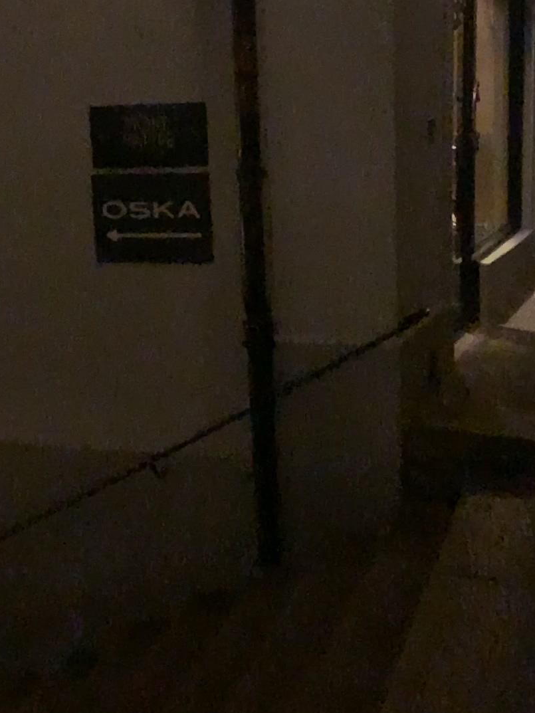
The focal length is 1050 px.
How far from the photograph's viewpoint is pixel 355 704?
3.13m

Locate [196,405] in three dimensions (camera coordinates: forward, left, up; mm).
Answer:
(4827, 325, -221)

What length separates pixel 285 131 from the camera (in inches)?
171

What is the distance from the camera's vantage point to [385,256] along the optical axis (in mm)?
4520

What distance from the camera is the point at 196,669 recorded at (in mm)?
4190

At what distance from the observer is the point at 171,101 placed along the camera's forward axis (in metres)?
4.47

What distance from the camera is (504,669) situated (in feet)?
8.90

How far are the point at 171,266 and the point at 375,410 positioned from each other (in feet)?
3.61

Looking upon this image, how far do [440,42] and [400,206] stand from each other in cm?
81

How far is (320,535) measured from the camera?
473 centimetres

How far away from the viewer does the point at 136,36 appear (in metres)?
4.43

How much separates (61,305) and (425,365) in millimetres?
1701

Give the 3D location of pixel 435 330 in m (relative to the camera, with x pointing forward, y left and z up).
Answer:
(4.91, -0.78, 0.12)

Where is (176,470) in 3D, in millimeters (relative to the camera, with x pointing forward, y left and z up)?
(4987, 427, -528)

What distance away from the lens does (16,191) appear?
15.7 feet
